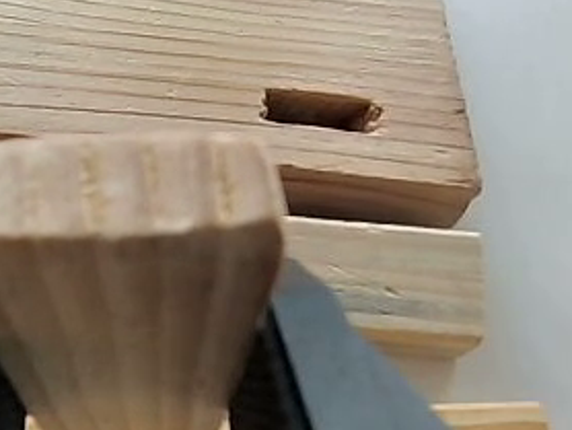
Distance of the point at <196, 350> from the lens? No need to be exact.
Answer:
69 millimeters
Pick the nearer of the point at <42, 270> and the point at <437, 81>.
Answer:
the point at <42, 270>
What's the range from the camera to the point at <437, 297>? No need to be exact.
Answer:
181 millimeters
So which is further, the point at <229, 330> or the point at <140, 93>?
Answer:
the point at <140, 93>
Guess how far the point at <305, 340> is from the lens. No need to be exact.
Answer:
69 millimeters
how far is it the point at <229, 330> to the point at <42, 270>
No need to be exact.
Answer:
22 millimeters
